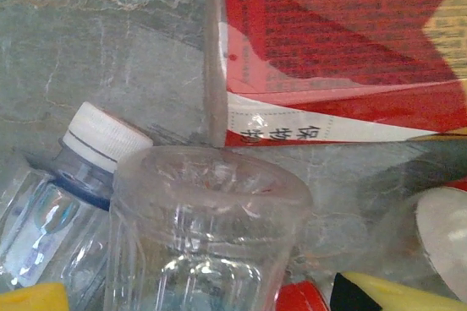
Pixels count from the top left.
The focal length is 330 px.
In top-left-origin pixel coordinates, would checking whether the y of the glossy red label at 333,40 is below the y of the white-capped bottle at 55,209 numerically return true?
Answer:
yes
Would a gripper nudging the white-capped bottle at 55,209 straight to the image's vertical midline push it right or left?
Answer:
right
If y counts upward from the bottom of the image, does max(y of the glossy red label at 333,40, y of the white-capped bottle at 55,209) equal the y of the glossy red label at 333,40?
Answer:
yes
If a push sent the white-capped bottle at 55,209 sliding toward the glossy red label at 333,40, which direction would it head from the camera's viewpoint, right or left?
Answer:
right
